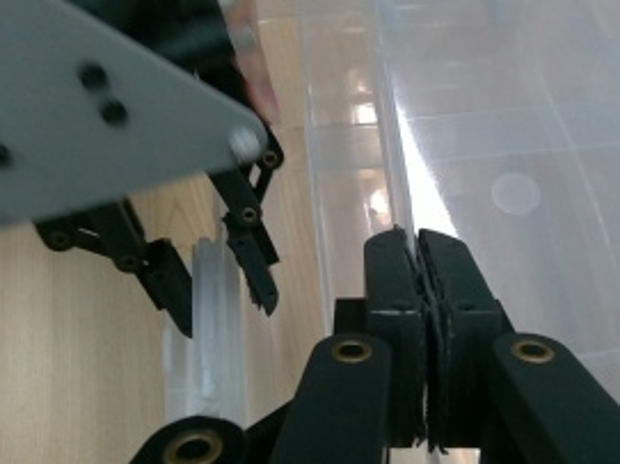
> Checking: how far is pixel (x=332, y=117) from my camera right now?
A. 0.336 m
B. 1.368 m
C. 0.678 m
A. 0.336 m
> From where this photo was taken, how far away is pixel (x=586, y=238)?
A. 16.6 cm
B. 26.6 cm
B. 26.6 cm
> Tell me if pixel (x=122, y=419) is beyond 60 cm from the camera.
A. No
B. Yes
A. No
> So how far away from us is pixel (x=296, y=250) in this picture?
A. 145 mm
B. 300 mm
B. 300 mm
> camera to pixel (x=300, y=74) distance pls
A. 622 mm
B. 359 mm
B. 359 mm
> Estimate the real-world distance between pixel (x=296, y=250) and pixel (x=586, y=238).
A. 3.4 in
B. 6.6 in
B. 6.6 in
